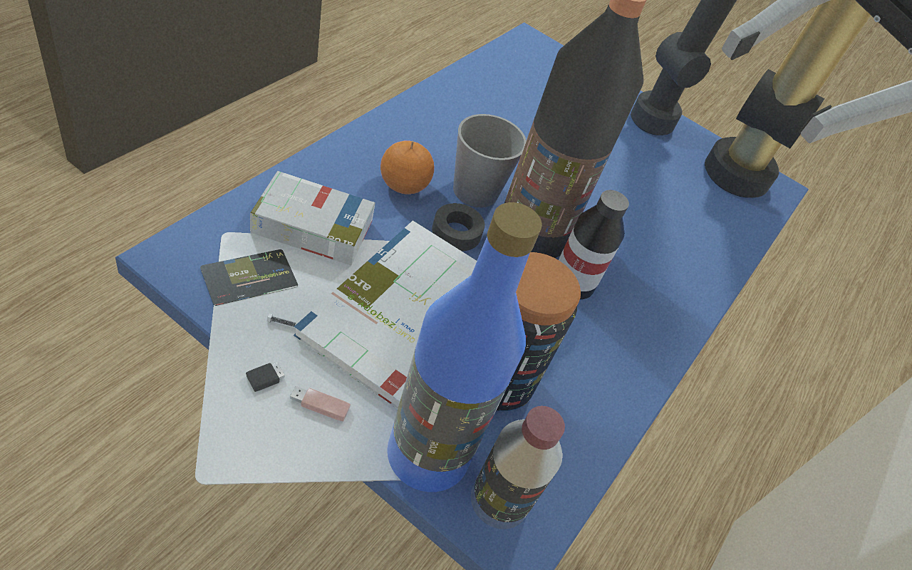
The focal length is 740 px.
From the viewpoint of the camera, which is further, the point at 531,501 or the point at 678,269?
the point at 678,269

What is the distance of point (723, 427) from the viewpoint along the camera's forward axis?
5.624 ft

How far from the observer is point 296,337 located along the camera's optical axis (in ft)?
2.353

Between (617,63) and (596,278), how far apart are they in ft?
0.774

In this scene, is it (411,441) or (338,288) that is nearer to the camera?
(411,441)

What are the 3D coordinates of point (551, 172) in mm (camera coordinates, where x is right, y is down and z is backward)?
(99, -116, -761)

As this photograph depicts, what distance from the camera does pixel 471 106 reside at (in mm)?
1025

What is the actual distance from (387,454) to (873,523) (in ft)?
2.123

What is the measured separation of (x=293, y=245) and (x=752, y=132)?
61.6cm

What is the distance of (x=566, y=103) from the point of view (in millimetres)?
705

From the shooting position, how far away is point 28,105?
1.916m

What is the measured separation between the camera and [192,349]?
5.100 feet

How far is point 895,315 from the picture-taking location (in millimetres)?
2095

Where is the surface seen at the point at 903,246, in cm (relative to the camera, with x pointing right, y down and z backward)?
(140.6, -12.0, -231.6)

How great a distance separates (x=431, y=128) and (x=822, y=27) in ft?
1.580

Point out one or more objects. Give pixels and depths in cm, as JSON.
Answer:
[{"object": "bottle", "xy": [519, 468], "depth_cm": 56.4}, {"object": "plug", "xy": [321, 402], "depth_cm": 66.9}]

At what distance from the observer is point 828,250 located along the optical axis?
222.5 centimetres

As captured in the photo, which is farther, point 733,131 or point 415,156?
point 733,131
